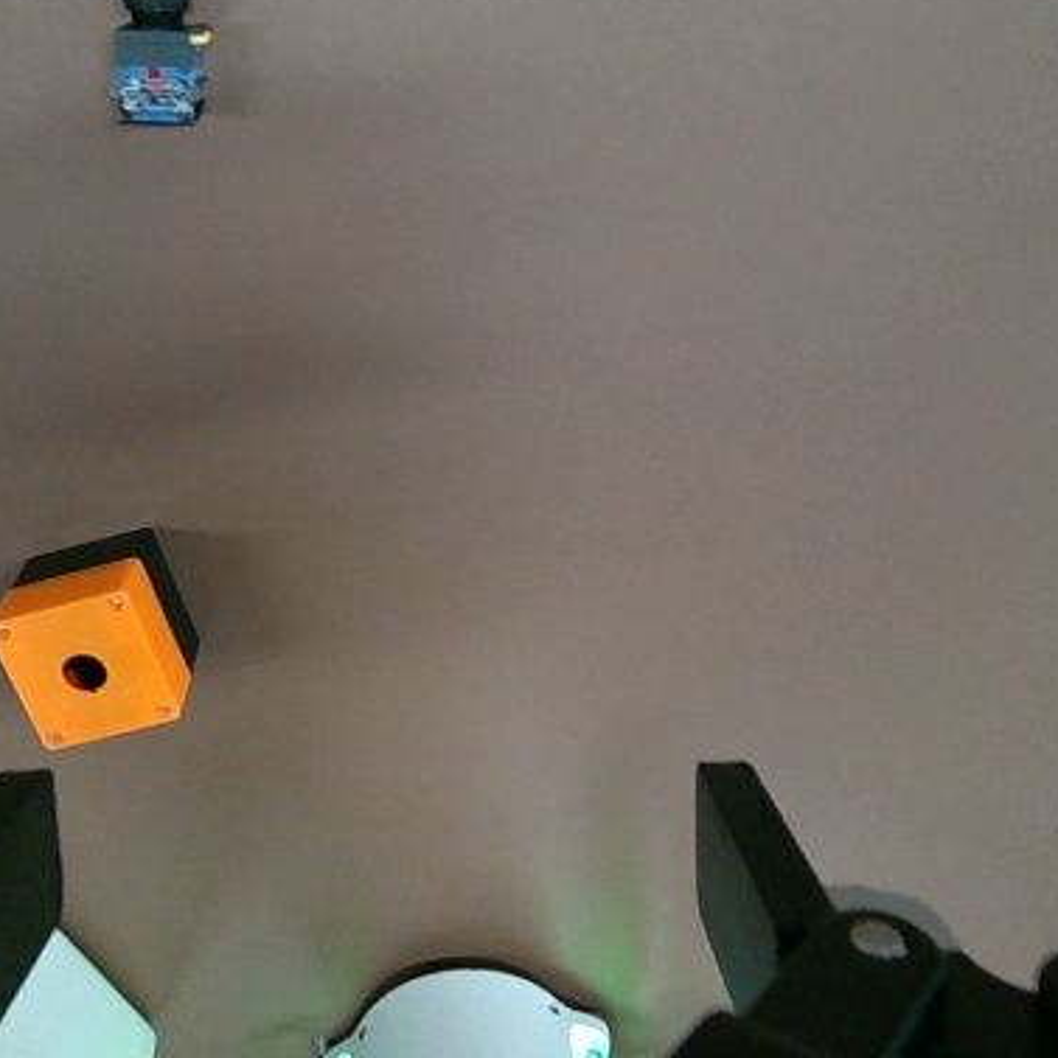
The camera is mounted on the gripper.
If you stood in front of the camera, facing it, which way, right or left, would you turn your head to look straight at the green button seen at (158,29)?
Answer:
right
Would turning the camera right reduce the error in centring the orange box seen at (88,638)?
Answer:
no
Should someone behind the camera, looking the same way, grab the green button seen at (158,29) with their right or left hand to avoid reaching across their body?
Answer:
left
